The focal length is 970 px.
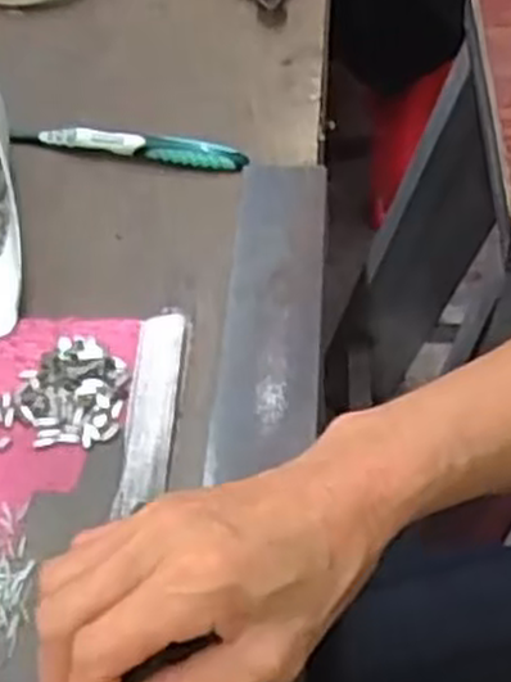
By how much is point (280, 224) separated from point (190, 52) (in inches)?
7.73

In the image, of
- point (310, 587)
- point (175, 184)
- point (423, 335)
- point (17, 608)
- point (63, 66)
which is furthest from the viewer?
point (423, 335)

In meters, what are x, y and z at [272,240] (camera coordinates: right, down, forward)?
(0.009, -0.054, 0.520)

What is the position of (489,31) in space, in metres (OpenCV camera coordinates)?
(0.176, -0.232, 0.706)

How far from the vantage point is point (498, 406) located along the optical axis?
0.386m

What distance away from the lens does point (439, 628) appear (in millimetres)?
518

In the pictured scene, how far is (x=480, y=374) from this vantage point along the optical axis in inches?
15.96

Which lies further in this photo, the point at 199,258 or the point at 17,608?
the point at 199,258

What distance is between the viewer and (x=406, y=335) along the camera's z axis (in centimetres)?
117.7

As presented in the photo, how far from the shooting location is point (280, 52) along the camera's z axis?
646 millimetres

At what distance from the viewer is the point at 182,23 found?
0.679 metres

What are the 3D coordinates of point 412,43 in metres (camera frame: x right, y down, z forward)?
(0.204, -0.387, 1.229)

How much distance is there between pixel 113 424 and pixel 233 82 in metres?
0.283

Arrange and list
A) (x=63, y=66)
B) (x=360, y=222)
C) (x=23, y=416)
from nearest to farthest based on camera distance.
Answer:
1. (x=23, y=416)
2. (x=63, y=66)
3. (x=360, y=222)

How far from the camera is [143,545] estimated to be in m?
0.340

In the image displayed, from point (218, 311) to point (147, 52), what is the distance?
0.834 ft

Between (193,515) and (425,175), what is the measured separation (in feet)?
2.132

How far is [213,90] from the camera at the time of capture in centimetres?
63.5

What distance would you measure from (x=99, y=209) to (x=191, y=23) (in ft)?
0.643

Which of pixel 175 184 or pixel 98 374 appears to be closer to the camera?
pixel 98 374

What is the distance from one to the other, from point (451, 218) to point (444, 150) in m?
0.101

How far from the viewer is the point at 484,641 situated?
1.679 feet

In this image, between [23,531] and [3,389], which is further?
[3,389]
